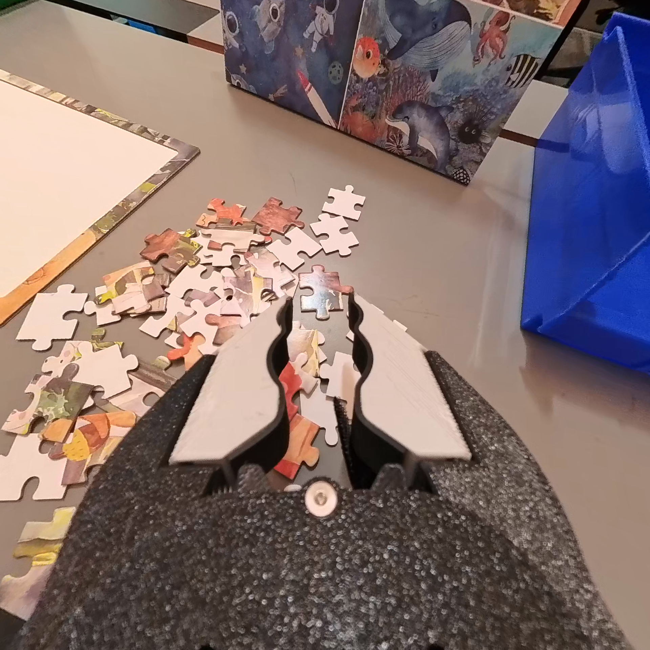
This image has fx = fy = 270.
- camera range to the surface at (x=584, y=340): 172 mm
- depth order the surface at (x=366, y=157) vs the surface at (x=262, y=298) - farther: The surface at (x=366, y=157)
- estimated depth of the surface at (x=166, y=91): 304 mm
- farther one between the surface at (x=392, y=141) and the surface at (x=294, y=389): The surface at (x=392, y=141)
